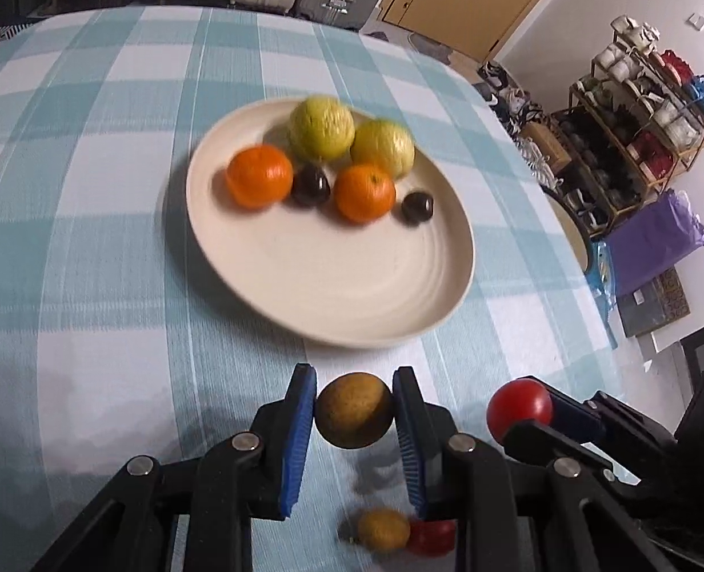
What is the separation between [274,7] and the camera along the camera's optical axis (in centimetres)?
130.1

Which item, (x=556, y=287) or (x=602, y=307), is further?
(x=602, y=307)

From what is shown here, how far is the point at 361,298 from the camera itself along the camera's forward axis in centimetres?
22.1

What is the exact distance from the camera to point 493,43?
2273mm

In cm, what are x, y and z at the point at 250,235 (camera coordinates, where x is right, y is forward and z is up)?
(-6.4, 21.4, 3.2)

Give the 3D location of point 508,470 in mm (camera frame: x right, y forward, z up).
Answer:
(36, 67, -42)

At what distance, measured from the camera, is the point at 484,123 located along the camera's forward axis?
444 millimetres

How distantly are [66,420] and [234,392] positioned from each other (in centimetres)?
9.9

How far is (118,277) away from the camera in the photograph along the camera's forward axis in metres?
0.173

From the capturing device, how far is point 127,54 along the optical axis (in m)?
0.238

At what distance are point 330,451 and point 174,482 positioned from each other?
0.126 meters

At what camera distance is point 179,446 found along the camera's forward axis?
0.496 feet

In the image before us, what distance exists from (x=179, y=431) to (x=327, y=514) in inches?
3.59

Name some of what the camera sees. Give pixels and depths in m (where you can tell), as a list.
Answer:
- cream plate (339, 291): 0.217 m
- brown-yellow round fruit (355, 408): 0.113 m
- purple bag (655, 238): 1.122 m
- shelf rack (643, 120)

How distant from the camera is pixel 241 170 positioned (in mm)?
202

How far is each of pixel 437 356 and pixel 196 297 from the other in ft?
0.522

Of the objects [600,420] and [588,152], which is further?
[588,152]

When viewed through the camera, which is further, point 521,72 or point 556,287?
point 521,72
